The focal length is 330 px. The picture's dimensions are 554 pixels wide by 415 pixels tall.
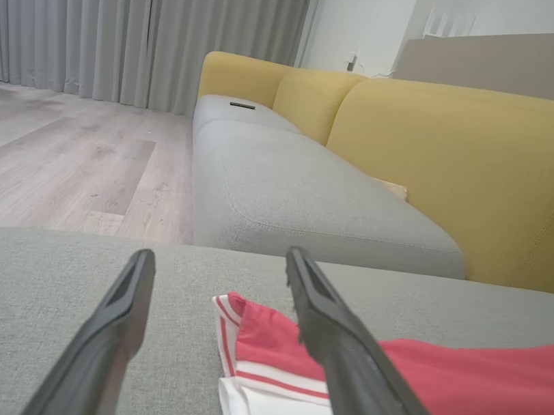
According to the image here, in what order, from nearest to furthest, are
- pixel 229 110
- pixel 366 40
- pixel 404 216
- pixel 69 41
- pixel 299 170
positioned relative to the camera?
1. pixel 404 216
2. pixel 299 170
3. pixel 229 110
4. pixel 366 40
5. pixel 69 41

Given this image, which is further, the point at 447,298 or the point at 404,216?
the point at 404,216

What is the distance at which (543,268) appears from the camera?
2.468 ft

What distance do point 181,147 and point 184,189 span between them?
2.723ft

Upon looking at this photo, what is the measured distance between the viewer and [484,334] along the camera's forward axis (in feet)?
1.284

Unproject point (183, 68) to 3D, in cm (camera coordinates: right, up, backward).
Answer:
(-95.5, 142.7, -338.5)

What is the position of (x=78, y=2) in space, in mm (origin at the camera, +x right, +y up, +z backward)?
(-1844, 1950, -2935)

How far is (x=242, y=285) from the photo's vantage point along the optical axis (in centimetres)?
35.6

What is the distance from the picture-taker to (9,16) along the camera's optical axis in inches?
110.68

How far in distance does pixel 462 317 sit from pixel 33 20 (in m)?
4.018

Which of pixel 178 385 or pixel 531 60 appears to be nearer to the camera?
pixel 178 385

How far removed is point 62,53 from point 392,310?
3.844 meters

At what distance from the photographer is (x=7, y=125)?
5.871ft

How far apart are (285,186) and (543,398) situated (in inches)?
22.56

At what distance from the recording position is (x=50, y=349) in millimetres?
213

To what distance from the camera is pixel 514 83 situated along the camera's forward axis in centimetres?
122.0

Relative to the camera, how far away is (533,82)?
115.5 cm

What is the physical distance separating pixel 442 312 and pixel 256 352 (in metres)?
0.273

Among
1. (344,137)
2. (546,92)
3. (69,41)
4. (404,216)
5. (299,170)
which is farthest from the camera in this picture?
(69,41)

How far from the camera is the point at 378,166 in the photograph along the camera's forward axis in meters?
1.277

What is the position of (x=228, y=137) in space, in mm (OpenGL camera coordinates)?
(-170, 244, -1170)

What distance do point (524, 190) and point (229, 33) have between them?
10.717 ft

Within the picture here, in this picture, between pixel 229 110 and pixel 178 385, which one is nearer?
pixel 178 385
